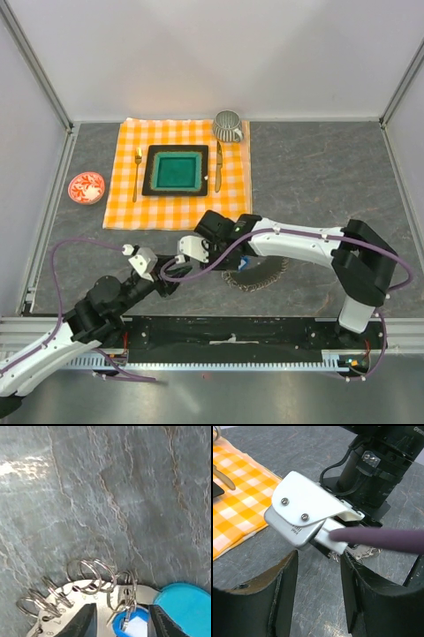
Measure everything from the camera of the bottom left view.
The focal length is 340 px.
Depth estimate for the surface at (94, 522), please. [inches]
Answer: The surface at (94, 522) appears at a camera distance of 6.6 inches.
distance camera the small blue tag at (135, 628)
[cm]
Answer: The small blue tag at (135, 628) lies at roughly 18.7 centimeters from the camera.
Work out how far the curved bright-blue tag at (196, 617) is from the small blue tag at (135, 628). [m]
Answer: A straight line from the curved bright-blue tag at (196, 617) to the small blue tag at (135, 628) would be 0.037 meters long.
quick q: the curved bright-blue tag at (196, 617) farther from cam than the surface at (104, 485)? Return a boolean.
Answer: true
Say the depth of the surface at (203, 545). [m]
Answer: The surface at (203, 545) is at a depth of 0.175 meters.
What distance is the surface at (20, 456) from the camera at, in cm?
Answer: The estimated depth of the surface at (20, 456) from the camera is 15.3 centimeters.
